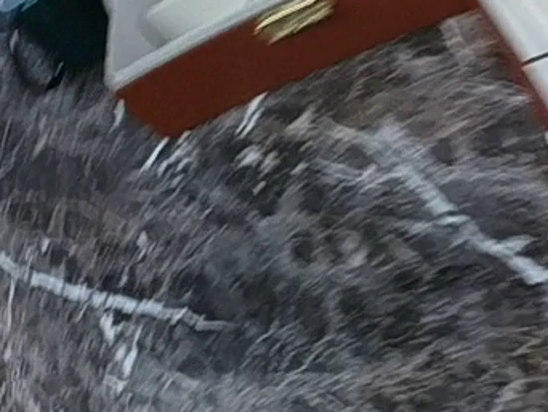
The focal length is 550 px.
The depth at the spot at column 47, row 298 is 13.7 in.
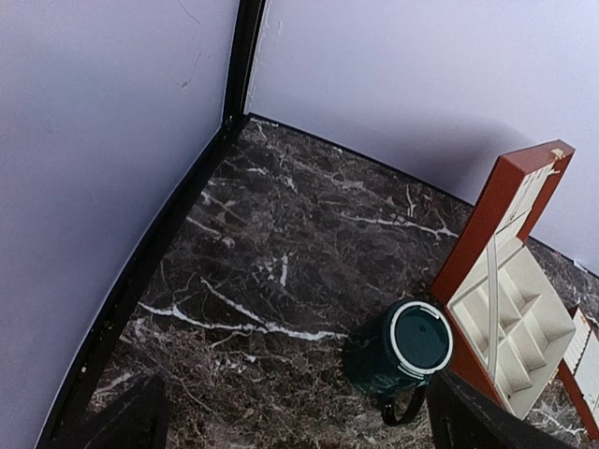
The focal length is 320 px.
The depth at the spot at column 88, row 77 is 7.3 in.
